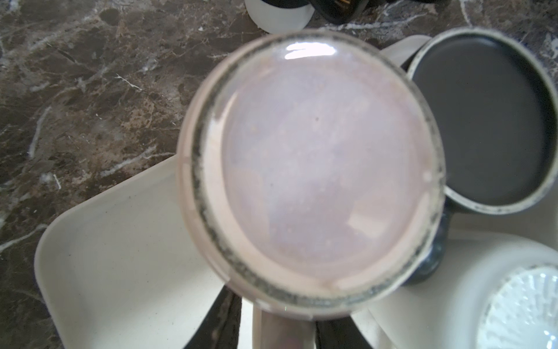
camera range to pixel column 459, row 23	21.2 centimetres.
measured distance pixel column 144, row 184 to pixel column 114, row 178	3.0 centimetres.
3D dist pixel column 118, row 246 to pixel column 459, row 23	38.6 centimetres.
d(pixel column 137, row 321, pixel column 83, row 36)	22.7 centimetres.
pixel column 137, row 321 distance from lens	14.7 centimetres.
